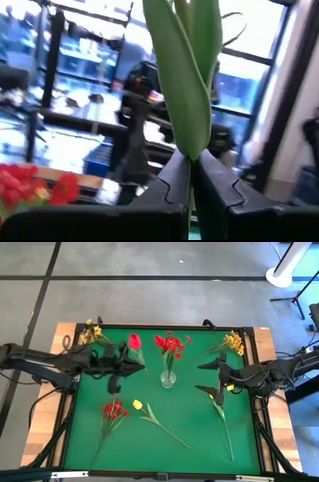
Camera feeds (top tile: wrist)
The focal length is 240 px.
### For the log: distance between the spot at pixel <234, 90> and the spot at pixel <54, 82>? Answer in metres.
about 2.78 metres

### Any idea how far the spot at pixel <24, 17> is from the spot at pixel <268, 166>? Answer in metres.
about 3.36 metres

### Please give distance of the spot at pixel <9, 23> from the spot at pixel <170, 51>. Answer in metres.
about 3.65 metres

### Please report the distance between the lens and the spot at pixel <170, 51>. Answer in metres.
about 0.10 metres

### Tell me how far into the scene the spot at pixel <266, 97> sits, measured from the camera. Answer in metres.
about 3.21 metres

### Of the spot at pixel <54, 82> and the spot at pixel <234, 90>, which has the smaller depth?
the spot at pixel <54, 82>

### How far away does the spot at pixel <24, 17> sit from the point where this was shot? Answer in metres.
about 2.98 metres

